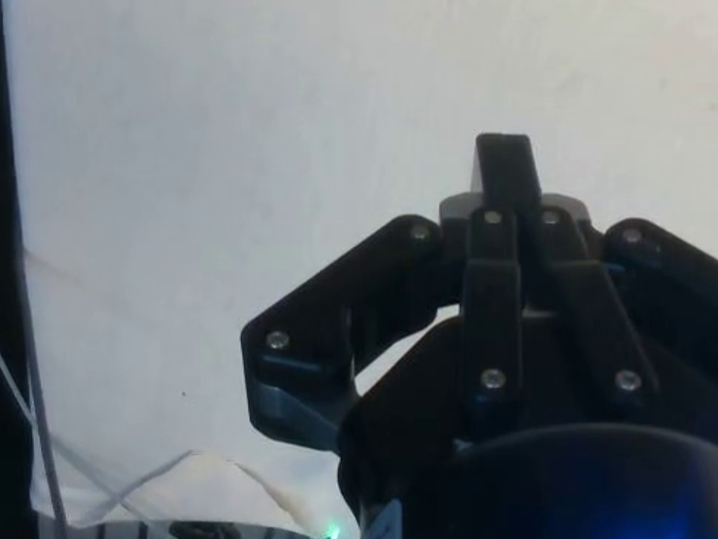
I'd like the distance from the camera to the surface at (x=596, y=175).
~53.7 cm
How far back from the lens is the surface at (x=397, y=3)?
~46.9 cm
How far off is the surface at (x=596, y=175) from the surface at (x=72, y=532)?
~63.9 cm
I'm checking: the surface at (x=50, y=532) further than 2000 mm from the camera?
nope
